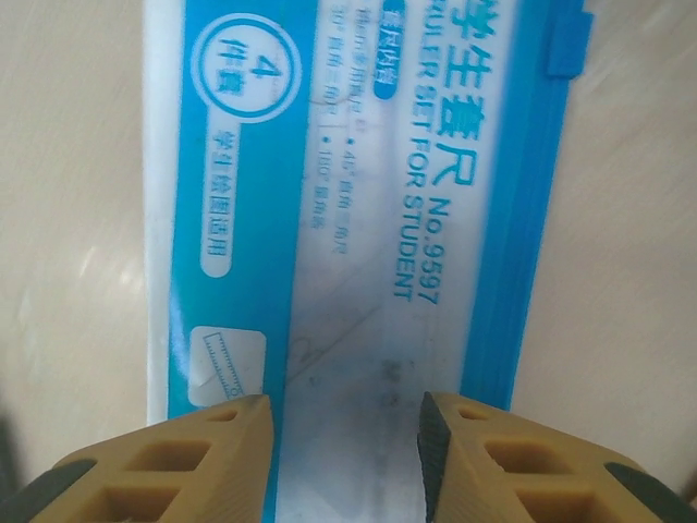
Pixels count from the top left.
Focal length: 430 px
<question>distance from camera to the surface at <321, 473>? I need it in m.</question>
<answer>0.104</answer>
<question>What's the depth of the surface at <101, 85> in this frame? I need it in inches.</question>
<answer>3.6</answer>
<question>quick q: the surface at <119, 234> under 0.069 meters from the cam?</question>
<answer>no</answer>
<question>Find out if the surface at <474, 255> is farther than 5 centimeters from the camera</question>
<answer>yes</answer>
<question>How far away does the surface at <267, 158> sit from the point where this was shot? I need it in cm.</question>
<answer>8.5</answer>
